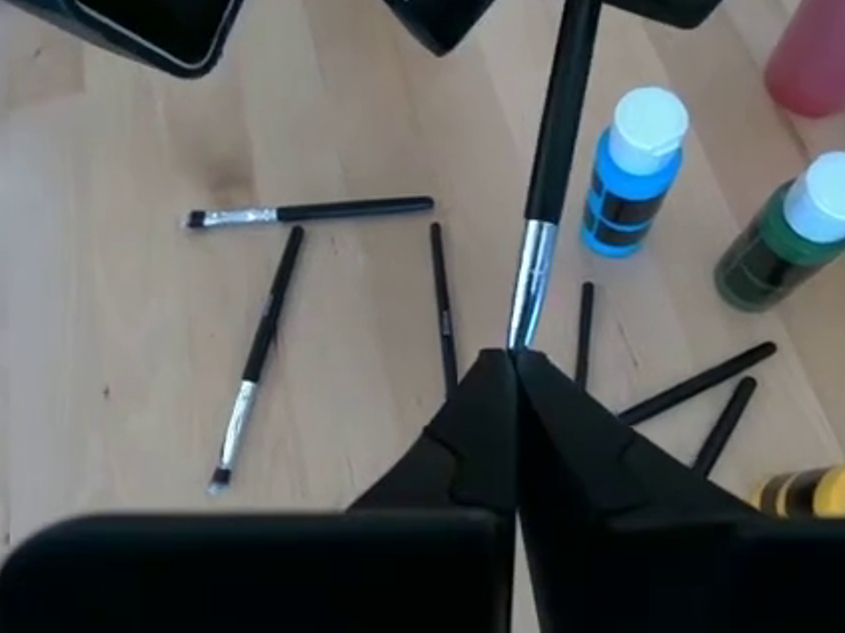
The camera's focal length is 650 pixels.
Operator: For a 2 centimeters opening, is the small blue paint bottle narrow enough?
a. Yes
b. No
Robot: b. No
